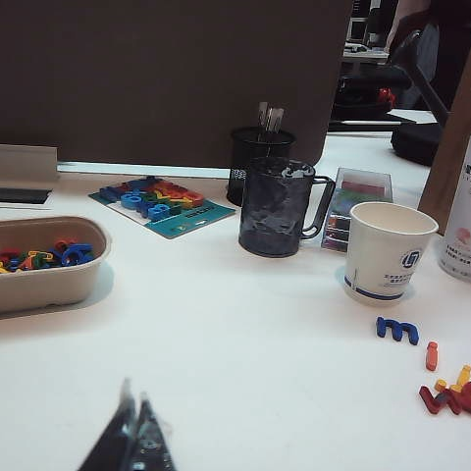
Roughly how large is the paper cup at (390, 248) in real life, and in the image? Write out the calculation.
Actual size ≈ 9.8 cm
Opposite edges: (386, 303), (395, 204)
Apparent size = √((395 − 386)² + (303 − 204)²) = 99 px
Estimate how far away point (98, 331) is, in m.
0.38
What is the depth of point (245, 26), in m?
0.63
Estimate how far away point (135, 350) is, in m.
0.36
